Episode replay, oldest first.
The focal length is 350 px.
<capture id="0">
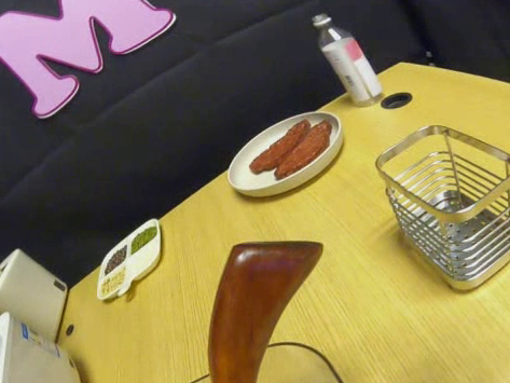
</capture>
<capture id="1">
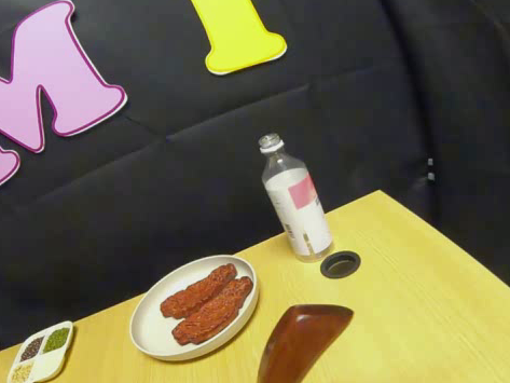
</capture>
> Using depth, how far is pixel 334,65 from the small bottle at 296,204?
~15.2 inches
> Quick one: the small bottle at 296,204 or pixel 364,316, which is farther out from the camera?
The small bottle at 296,204, it's more distant.
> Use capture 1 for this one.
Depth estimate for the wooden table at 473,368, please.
Maybe 8.4 inches.
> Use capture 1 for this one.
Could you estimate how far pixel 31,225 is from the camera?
23.0 inches or so.
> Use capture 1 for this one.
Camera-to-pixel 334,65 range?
24.9 inches or so.
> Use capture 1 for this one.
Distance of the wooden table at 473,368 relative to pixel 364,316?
It comes to 5.4 inches.
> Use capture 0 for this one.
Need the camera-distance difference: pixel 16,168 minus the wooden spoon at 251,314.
Roughly 20.8 inches farther from the camera.
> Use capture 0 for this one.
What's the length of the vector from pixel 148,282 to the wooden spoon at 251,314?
Straight line: 17.4 inches.
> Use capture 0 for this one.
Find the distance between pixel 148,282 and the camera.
It's 19.3 inches away.
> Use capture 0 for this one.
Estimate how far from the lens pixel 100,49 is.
Pixel 100,49 sits about 23.8 inches away.
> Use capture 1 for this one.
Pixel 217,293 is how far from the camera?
18.2 inches or so.
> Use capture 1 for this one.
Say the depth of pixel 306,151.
It's about 26.4 inches away.
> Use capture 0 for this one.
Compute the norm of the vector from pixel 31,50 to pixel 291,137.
Roughly 22.6 inches in a straight line.
